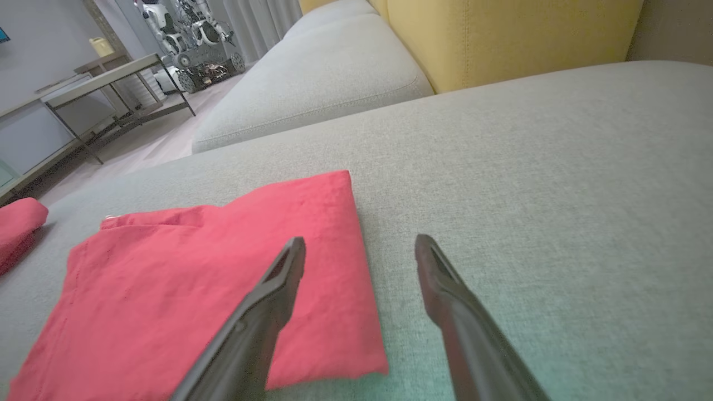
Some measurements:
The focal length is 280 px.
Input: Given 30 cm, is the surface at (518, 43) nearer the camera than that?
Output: no
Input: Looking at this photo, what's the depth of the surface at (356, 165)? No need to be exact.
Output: 26 cm
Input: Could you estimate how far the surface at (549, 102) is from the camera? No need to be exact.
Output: 27 cm
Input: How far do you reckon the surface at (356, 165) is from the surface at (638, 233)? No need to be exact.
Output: 20 cm
